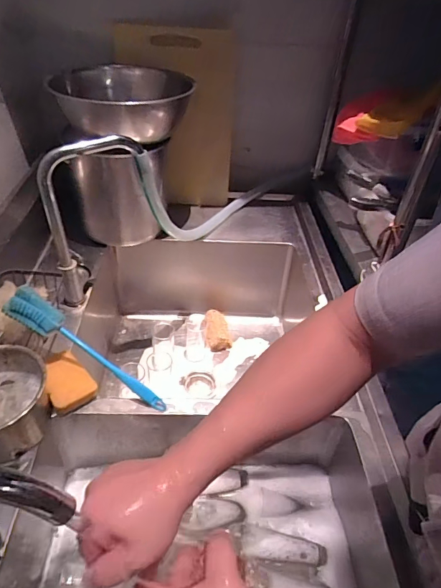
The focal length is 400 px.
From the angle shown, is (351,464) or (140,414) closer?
(140,414)

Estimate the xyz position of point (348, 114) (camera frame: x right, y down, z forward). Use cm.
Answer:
(36.3, -51.2, 114.3)

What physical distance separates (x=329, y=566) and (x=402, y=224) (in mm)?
627

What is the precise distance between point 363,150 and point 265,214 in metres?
0.343

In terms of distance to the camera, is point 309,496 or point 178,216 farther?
point 178,216

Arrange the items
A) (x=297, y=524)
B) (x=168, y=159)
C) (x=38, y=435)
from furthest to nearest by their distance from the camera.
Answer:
(x=168, y=159)
(x=297, y=524)
(x=38, y=435)

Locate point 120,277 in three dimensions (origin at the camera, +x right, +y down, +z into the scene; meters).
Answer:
(-0.291, -0.047, 1.175)

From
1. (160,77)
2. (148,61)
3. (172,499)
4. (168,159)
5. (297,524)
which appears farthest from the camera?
(168,159)

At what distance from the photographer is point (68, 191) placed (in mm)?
1145

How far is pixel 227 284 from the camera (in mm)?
1274

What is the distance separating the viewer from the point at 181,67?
3.974 feet

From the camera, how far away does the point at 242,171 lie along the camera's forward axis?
4.668ft

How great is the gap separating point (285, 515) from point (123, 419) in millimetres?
351

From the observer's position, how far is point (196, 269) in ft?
3.944

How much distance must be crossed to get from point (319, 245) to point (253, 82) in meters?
0.643

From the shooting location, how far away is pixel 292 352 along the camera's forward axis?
0.392m

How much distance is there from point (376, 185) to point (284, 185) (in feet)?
1.369

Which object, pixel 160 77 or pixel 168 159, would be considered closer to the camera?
pixel 160 77

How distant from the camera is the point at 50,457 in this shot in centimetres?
79.0

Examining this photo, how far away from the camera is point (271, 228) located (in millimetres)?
1194

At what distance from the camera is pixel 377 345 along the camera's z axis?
1.197 ft

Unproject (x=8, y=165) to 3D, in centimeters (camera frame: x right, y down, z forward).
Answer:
(-50.9, -30.9, 96.0)

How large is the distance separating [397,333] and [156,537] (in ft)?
0.886
